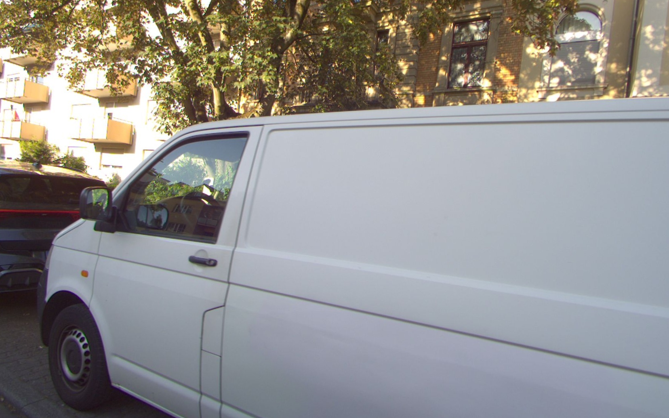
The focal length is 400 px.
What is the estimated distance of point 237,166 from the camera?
6.53 ft

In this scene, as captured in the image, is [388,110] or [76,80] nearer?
[388,110]

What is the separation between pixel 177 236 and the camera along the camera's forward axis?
2544 mm

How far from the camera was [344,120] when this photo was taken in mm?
1724

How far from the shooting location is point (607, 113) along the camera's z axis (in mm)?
1275

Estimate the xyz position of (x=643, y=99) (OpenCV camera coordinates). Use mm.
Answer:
(936, -319, 1250)

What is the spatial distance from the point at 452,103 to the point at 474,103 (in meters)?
0.08

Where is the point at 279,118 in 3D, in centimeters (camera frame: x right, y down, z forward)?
(-28, -44, 202)

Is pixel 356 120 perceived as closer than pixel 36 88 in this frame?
Yes

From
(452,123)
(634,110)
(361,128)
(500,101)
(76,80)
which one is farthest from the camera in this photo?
(76,80)

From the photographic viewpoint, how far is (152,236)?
2.28 meters

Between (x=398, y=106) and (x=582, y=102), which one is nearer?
(x=582, y=102)

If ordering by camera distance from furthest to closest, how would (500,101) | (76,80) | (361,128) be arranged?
(76,80) → (361,128) → (500,101)

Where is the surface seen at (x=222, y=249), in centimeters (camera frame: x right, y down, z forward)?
(-78, 27, 273)

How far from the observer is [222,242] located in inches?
90.1

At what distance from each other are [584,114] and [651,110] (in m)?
0.23

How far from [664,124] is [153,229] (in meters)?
2.51

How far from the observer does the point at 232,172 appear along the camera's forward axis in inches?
80.3

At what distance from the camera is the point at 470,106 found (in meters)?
1.48

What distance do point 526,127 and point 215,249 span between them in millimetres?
2068

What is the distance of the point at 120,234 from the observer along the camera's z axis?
238cm

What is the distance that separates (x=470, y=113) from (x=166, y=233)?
191 cm

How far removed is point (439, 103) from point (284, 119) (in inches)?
38.1
